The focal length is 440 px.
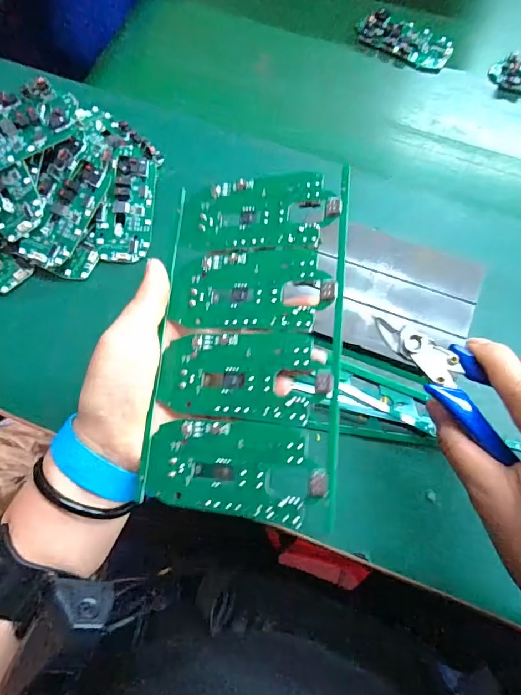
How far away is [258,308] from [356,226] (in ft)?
0.53

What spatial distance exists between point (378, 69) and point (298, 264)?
0.31m

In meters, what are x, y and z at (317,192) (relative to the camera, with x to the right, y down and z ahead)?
(0.032, -0.086, 0.243)

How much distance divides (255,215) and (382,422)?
0.17 metres

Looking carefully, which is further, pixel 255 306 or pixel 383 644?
pixel 383 644

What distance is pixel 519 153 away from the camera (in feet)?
1.30

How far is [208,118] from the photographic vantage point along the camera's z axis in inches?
16.05

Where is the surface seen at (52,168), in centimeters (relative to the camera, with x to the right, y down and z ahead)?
(-16.4, -14.1, 34.3)

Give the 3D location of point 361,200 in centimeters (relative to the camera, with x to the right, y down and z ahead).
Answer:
(8.4, -12.3, 36.5)

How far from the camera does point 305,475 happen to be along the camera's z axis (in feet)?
0.69

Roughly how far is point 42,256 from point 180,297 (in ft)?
0.51

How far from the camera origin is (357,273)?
34.2 centimetres

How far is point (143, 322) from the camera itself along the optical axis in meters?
0.24

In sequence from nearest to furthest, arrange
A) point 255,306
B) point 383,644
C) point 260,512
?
point 260,512
point 255,306
point 383,644

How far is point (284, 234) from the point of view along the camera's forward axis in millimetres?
244

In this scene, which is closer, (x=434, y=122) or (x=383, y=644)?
(x=383, y=644)

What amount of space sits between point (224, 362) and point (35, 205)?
0.22m

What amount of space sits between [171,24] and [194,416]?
404 millimetres

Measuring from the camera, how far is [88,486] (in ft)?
0.81

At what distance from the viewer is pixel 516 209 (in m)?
0.38

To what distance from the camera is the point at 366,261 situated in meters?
0.34

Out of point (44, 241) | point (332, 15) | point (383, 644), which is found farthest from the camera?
point (332, 15)
